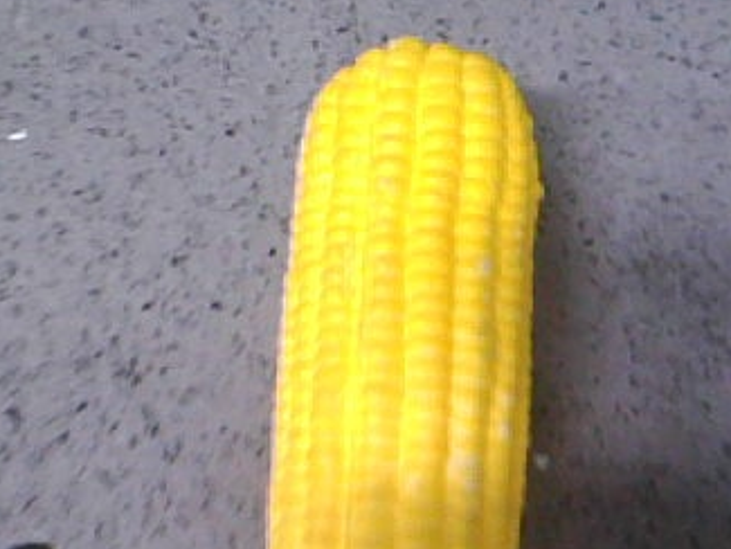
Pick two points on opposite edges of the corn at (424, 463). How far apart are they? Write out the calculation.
Actual size ~ 4.7 cm
Edges: (275, 453), (524, 470)
Size in pixels = sqrt((524 - 275)**2 + (470 - 453)**2) = 250 px
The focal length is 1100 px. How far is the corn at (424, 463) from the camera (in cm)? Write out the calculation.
Depth = focal length * actual size / size in pixels = 1100 * 4.7 / 250 = 20.7 cm
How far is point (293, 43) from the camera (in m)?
0.270
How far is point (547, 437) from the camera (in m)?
0.243
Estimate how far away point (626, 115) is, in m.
0.264
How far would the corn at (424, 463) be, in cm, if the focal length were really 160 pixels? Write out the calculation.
Depth = focal length * actual size / size in pixels = 160 * 4.7 / 250 = 3.0 cm
